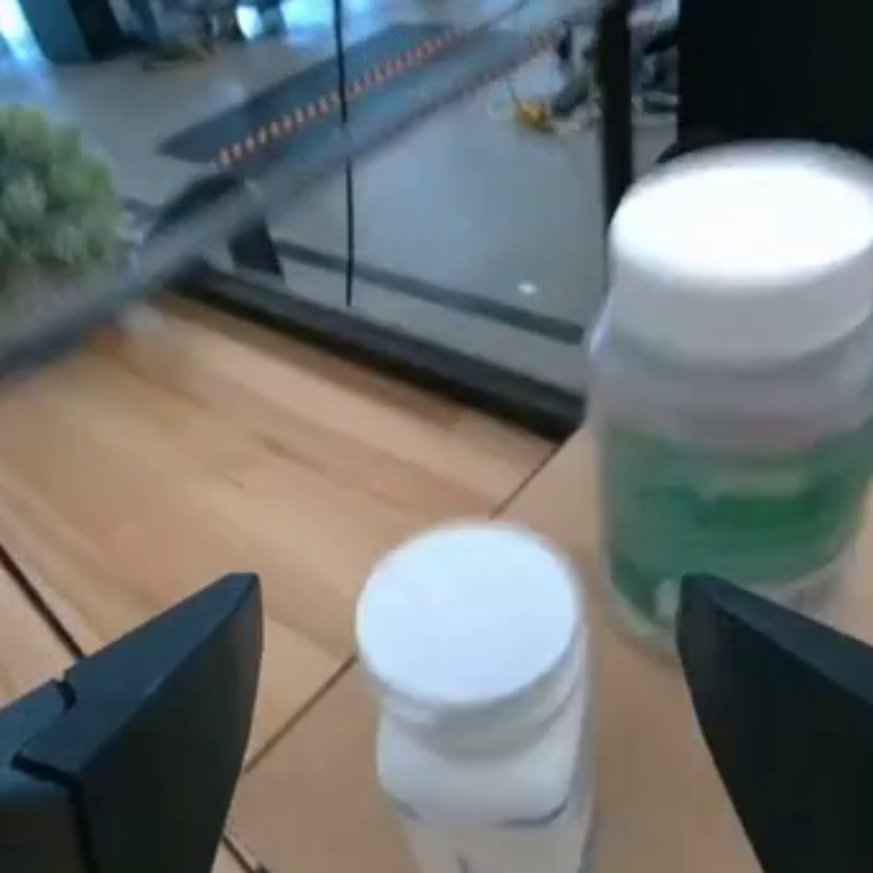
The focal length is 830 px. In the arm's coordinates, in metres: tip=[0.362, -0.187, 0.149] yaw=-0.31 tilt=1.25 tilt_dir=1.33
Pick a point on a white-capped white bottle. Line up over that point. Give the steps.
White-capped white bottle: at (472, 632)
Spot straight below the gripper: (522, 769)
Error right in the image ≈ -0.004 m
Error up in the image ≈ 0.016 m
Image right, in the arm's axes = (cos(yaw), sin(yaw)) = (cos(-0.31), sin(-0.31)) = (0.952, -0.305)
Image up, in the arm's axes = (-sin(yaw), cos(yaw)) = (0.305, 0.952)
Move = error right * image right + error up * image up = -0.004 * (0.952, -0.305) + 0.016 * (0.305, 0.952) = (0.001, 0.016) m
Goal = tip + move = (0.362, -0.187) + (0.001, 0.016) = (0.363, -0.171) m
Length of the move = sqrt(0.001^2 + 0.016^2) = 0.016 m
Already lined up (within 0.02 m)? 0.016 < 0.02, so yes
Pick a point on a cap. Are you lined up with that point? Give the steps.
Cap: at (749, 230)
Spot straight below the gripper: (522, 769)
Error right in the image ≈ 0.057 m
Error up in the image ≈ 0.071 m
Image right, in the arm's axes = (cos(yaw), sin(yaw)) = (cos(-0.31), sin(-0.31)) = (0.952, -0.305)
Image up, in the arm's axes = (-sin(yaw), cos(yaw)) = (0.305, 0.952)
Move = error right * image right + error up * image up = 0.057 * (0.952, -0.305) + 0.071 * (0.305, 0.952) = (0.076, 0.050) m
Goal = tip + move = (0.362, -0.187) + (0.076, 0.050) = (0.438, -0.137) m
Length of the move = sqrt(0.076^2 + 0.050^2) = 0.091 m
Lined up (within 0.02 m)? 0.091 >= 0.02, so no
